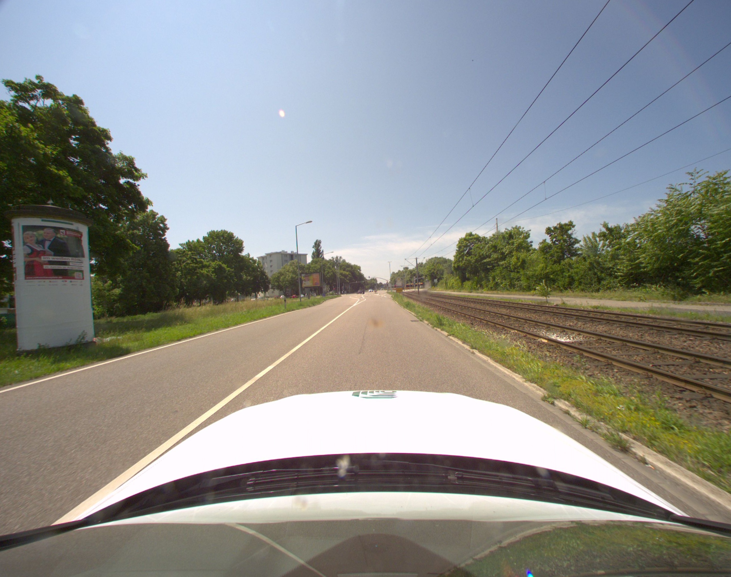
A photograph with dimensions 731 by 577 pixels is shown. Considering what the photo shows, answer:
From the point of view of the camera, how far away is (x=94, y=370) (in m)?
5.90

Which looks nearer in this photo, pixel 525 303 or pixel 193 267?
pixel 525 303

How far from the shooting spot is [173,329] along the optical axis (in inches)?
492

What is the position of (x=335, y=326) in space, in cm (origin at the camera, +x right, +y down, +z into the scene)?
(-153, 169, 1187)

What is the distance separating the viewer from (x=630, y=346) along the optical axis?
244 inches

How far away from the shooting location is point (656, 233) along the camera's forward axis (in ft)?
49.5

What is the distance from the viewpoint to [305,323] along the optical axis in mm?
13497

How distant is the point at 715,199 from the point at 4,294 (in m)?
44.8

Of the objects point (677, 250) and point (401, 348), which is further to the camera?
point (677, 250)

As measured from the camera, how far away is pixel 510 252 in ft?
115

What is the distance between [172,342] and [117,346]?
153 cm

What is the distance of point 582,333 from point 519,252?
2859cm

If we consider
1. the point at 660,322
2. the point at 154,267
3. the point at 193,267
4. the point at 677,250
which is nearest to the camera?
the point at 660,322

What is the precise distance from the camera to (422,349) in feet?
23.1

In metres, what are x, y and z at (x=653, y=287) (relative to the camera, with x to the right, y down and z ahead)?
(18.03, 0.04, 17.48)

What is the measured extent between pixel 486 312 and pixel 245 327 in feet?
40.4

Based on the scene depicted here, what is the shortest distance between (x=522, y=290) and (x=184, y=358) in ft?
119

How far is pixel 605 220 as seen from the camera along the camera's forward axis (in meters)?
21.3

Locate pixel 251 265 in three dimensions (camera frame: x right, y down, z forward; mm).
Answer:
(-34318, -6073, 78504)

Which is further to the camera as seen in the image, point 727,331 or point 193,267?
point 193,267

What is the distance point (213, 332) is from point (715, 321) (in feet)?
57.0

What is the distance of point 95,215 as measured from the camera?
14155 mm

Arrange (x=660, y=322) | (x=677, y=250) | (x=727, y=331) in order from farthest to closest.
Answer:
(x=677, y=250), (x=660, y=322), (x=727, y=331)
